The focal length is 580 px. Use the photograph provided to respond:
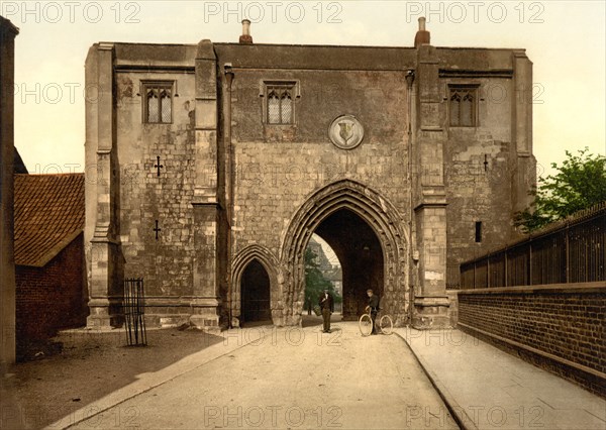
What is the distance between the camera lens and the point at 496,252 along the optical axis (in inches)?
556

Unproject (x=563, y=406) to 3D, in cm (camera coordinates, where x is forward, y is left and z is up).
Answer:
(718, -322, -237)

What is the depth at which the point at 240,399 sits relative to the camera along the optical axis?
27.3 feet

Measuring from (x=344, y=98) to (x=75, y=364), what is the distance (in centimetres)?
1282

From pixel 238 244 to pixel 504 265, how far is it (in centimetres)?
965

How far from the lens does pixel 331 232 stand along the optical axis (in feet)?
93.4

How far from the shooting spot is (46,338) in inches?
635

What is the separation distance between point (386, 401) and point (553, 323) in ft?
11.0

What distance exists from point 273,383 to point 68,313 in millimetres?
11005

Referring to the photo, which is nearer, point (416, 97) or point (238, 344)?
point (238, 344)

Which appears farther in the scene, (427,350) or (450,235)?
(450,235)

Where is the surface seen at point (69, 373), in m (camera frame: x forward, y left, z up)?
(10.48, 4.22, -2.87)

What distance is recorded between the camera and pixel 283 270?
1997cm

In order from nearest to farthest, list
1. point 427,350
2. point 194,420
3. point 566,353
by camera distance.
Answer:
point 194,420, point 566,353, point 427,350

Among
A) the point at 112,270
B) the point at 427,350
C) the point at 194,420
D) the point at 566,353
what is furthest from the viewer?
the point at 112,270

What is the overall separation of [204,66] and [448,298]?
11.1 metres

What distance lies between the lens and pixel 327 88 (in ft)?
66.9

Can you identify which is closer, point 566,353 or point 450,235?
point 566,353

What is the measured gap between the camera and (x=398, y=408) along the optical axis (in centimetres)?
768

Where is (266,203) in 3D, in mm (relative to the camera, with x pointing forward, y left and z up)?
(20188, 1282, 404)

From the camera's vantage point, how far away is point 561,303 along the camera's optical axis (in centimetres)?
923

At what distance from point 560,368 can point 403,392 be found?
259cm

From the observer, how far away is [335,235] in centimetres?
2861
